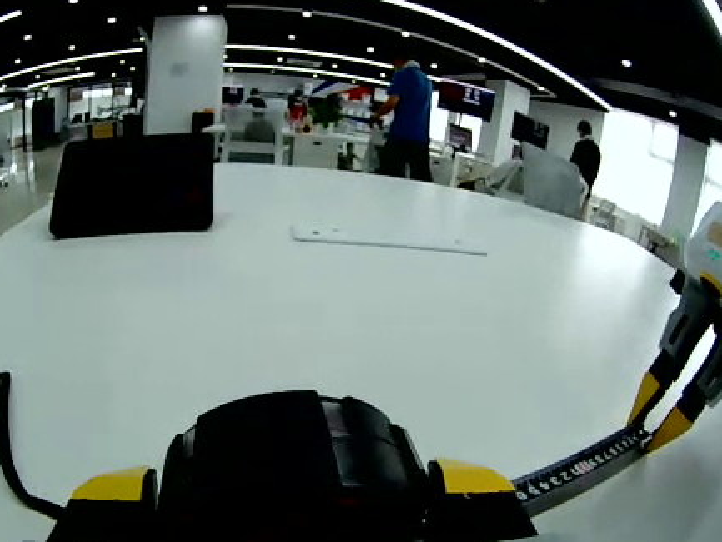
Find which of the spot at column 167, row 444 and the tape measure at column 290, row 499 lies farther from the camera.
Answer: The spot at column 167, row 444.
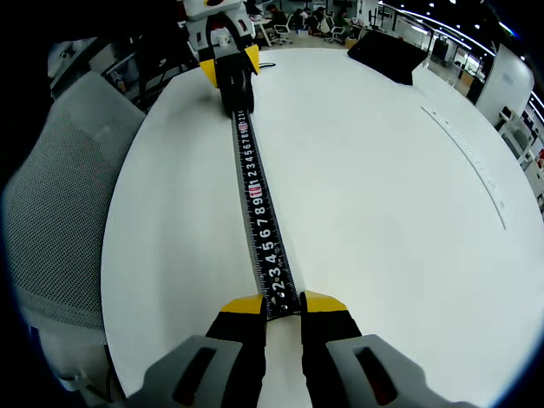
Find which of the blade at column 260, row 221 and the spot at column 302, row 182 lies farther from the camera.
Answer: The spot at column 302, row 182.
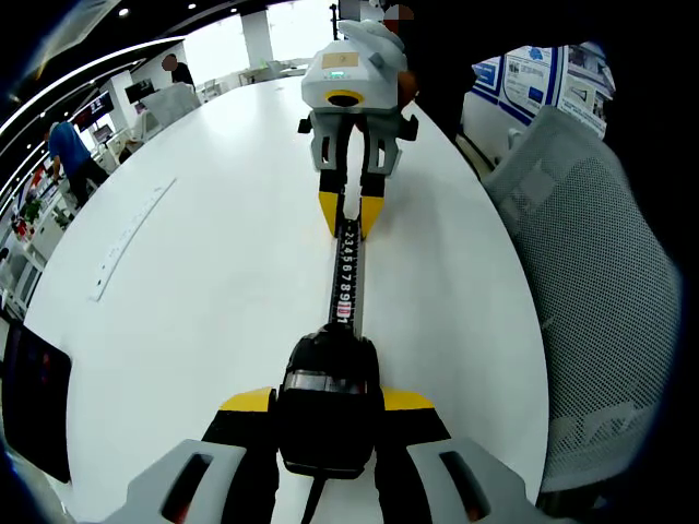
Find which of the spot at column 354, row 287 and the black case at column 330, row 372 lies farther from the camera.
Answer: The spot at column 354, row 287.
